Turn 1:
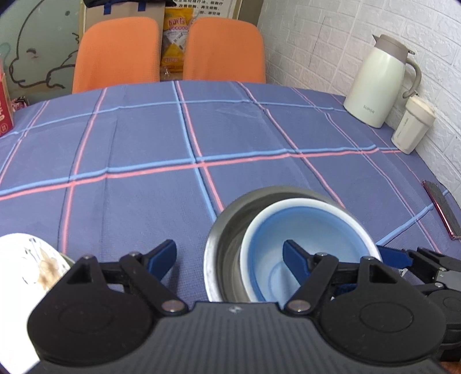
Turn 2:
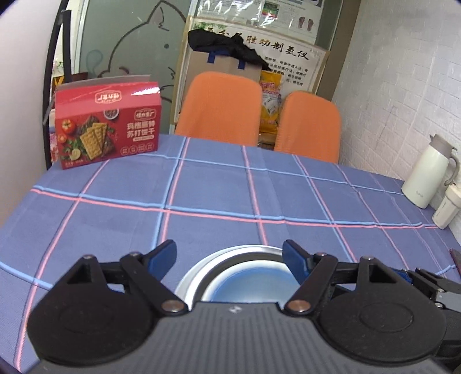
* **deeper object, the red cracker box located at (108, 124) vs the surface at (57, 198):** red cracker box located at (108, 124)
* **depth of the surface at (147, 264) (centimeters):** 9.6
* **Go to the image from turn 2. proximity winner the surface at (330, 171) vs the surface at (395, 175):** surface at (330, 171)
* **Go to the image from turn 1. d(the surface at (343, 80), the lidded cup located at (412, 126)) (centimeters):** 36.3
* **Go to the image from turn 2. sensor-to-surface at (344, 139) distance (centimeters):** 121.1
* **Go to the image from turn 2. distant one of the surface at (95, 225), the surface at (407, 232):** surface at (407, 232)
